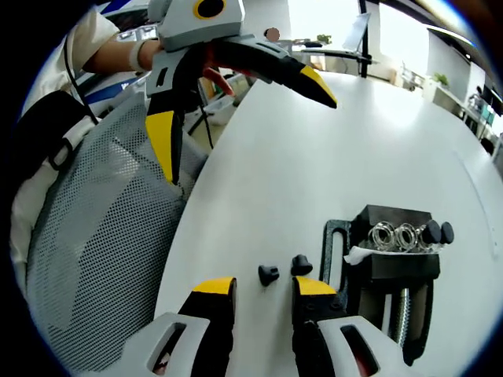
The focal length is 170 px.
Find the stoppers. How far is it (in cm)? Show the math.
Location: (267, 273)
Edges: (258, 275), (279, 275)
Size in pixels = 279 − 258 = 21 px
Real size ≈ 1.7 cm
Depth = focal length × real size / size in pixels = 170 × 1.7 / 21 = 13.8 cm
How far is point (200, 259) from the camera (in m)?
0.156
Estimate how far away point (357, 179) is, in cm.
18.2
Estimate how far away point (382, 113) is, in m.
0.272
